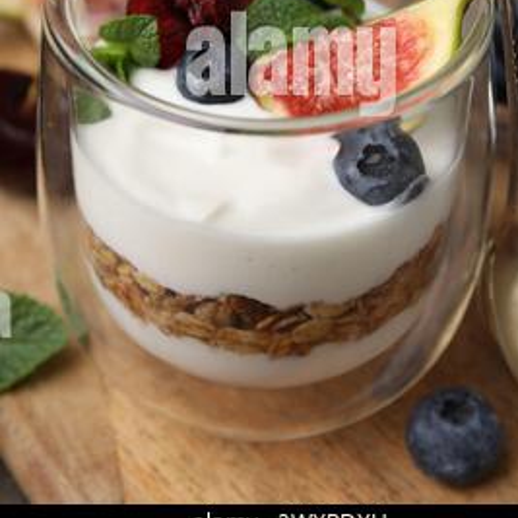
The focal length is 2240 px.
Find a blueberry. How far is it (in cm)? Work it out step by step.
Location: (454, 437)
Endpoints: (421, 400), (489, 474)
Apparent span = √((489 − 421)² + (474 − 400)²) = 100 px
Actual span ≈ 1.9 cm
Distance = focal length × actual span ÷ apparent span = 2240 × 1.9 ÷ 100 = 42.6 cm
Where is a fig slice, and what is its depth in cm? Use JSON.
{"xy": [410, 61], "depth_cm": 41.4}
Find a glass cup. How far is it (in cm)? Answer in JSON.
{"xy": [257, 196], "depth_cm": 40.0}
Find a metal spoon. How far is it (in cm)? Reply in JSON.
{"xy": [507, 243], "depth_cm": 46.4}
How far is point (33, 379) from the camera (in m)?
0.45
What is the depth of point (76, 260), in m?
0.46
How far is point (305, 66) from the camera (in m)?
0.41
